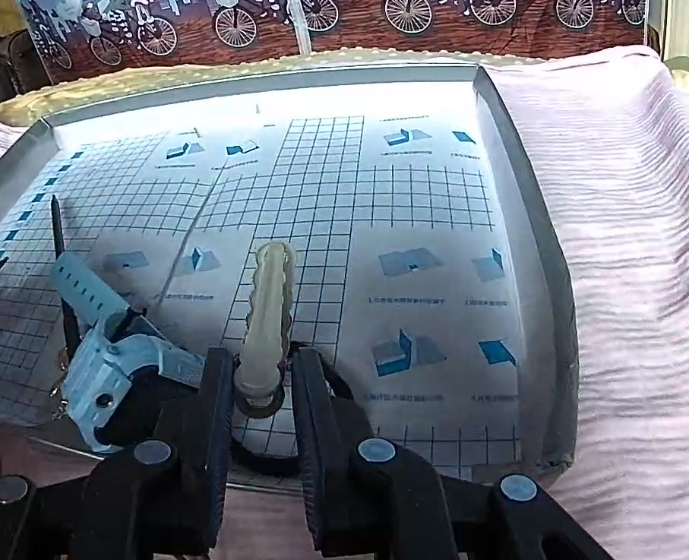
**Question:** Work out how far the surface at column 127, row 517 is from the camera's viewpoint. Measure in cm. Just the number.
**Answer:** 5.9

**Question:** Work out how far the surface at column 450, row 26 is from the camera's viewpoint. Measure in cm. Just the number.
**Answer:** 81.1

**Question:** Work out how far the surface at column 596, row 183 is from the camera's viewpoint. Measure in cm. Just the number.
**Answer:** 22.5

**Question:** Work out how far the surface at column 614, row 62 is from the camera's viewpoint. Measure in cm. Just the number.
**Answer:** 28.4

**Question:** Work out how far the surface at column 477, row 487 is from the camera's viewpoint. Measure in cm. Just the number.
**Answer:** 7.8

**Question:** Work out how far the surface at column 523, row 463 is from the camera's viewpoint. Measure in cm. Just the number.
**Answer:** 14.1

